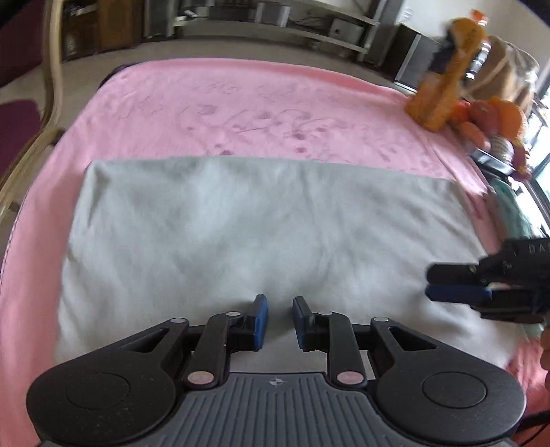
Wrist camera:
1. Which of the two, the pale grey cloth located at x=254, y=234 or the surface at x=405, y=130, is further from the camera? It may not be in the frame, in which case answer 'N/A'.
surface at x=405, y=130
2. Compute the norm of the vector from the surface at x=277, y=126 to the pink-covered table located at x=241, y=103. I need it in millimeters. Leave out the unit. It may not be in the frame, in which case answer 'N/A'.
63
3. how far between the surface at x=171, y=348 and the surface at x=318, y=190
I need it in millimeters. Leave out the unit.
179
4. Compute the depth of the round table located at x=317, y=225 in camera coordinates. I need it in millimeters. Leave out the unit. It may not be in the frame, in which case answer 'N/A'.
N/A
